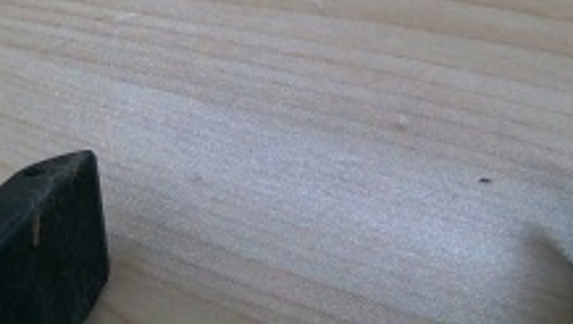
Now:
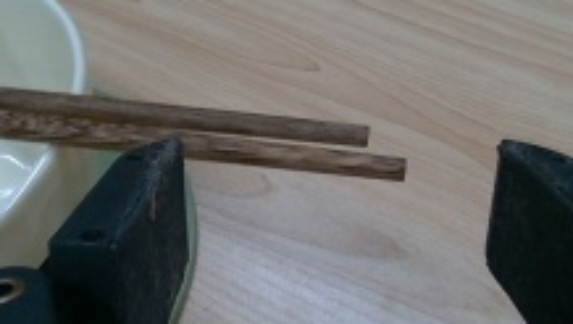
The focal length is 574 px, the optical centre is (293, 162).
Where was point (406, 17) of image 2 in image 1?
out of view
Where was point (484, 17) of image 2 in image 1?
out of view
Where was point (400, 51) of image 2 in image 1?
out of view
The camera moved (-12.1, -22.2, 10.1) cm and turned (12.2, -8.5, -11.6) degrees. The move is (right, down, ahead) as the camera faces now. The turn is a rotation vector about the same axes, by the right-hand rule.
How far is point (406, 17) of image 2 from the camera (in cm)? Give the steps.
In image 1: out of view, so can't triangulate
Depth by eye: about 26.1 cm
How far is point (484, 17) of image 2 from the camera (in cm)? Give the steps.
In image 1: out of view, so can't triangulate
Depth by eye: about 26.0 cm
